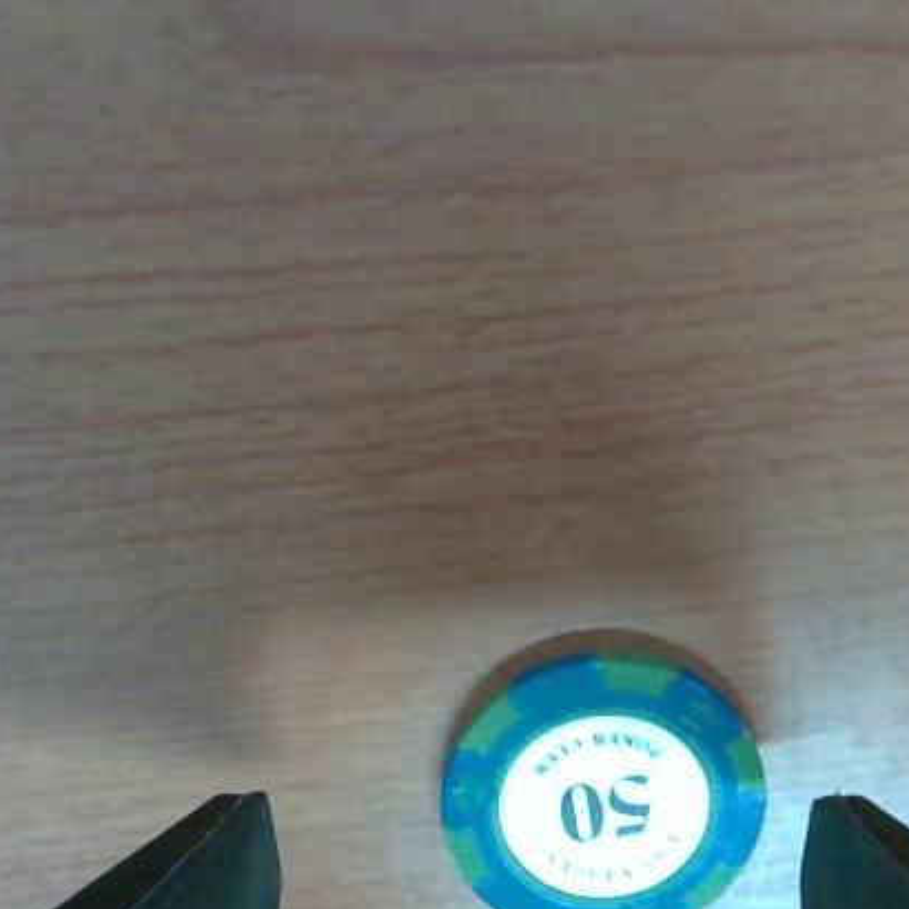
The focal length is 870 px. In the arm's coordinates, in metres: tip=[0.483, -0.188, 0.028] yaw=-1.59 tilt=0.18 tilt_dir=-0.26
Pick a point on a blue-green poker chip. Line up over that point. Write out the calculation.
Blue-green poker chip: at (604, 814)
Where the gripper would land: (537, 793)
Gap right in the picture ≈ 0.009 m
Gap up in the picture ≈ -0.003 m
Picture right, in the arm's axes = (cos(yaw), sin(yaw)) = (cos(-1.59), sin(-1.59)) = (-0.019, -1.000)
Picture up, in the arm's axes = (-sin(yaw), cos(yaw)) = (1.000, -0.019)
Move = gap right · picture right + gap up · picture up = 0.009 · (-0.019, -1.000) + (-0.003) · (1.000, -0.019) = (-0.003, -0.009) m
New position = tip + move = (0.483, -0.188) + (-0.003, -0.009) = (0.480, -0.197) m
Distance to move = √((-0.003)² + (-0.009)²) = 0.009 m
Lined up before moving (within 0.02 m)? 0.009 < 0.02, so yes
